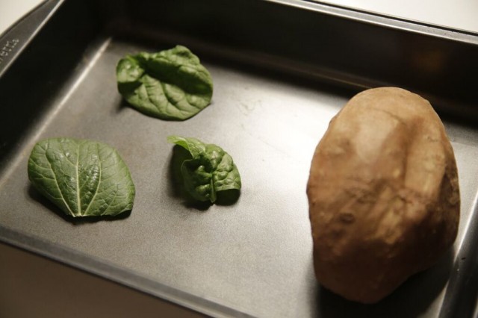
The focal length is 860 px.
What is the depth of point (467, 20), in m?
0.613
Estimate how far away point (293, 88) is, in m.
0.614
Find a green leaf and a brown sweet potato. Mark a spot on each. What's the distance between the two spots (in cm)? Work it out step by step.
Green leaf: pixel (81, 177), depth ≈ 55.8 cm
Brown sweet potato: pixel (382, 195), depth ≈ 45.9 cm
Offset across the image ≈ 17.8 cm
Depth offset = 55.8 - 45.9 = 9.9 cm
Total distance = √(offset across the image² + depth offset²) = √(17.8² + 9.9²) = 20.4 cm
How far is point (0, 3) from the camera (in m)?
0.644
